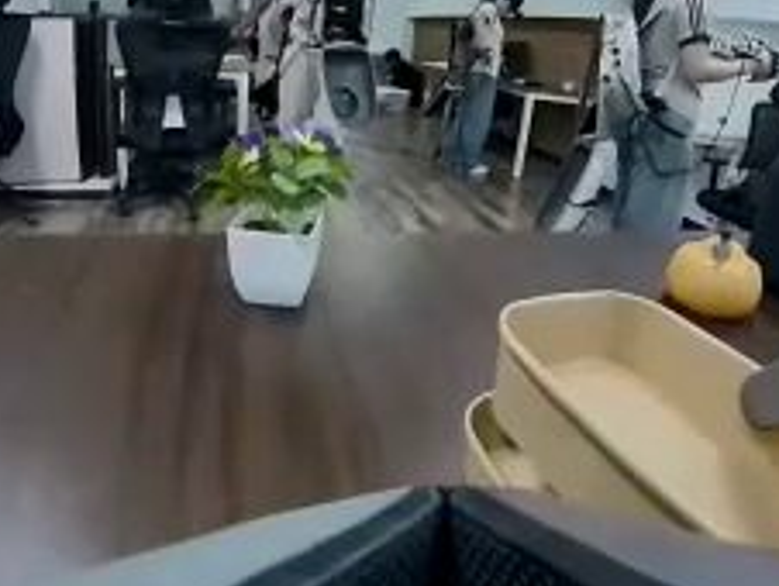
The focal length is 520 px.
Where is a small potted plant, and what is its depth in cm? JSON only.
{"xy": [277, 187], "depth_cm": 37.2}
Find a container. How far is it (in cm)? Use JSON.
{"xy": [622, 401], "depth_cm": 26.3}
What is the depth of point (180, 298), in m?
0.405
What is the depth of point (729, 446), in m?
0.228
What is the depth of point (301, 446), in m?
0.278
